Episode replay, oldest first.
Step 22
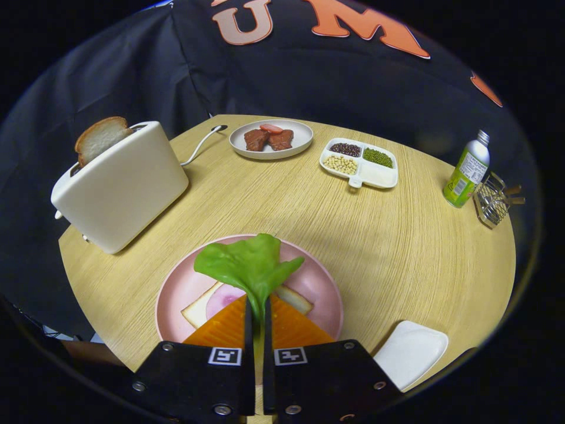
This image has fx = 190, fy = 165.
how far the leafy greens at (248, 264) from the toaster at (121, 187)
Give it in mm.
230
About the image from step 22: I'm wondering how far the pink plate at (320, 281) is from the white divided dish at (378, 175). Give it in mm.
249
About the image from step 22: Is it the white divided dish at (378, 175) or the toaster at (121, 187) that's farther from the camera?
white divided dish
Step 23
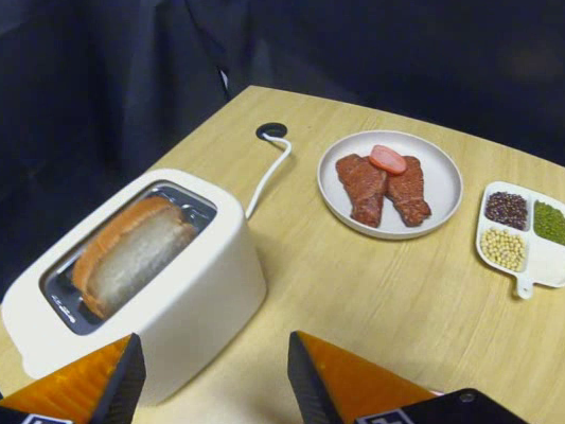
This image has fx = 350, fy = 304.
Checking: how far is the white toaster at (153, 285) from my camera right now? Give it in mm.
209
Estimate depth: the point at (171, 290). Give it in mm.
213
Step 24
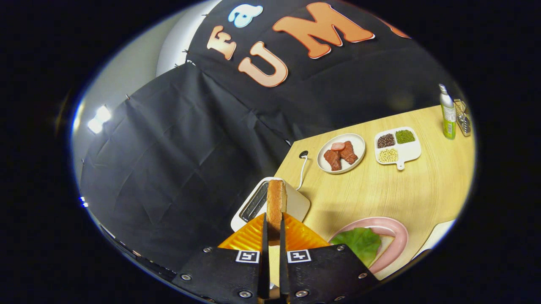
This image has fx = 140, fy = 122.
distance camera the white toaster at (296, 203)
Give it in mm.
367
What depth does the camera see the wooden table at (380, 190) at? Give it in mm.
279
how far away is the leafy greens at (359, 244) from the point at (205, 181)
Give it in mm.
935
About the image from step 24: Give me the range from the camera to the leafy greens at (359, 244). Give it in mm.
192
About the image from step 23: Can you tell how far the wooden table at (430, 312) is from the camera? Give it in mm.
347
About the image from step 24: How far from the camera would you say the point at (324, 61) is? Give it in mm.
456
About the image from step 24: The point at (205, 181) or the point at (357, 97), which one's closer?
point at (357, 97)
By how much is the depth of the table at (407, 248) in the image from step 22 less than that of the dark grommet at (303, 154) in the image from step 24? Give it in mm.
474
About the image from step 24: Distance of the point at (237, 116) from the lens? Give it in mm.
1067
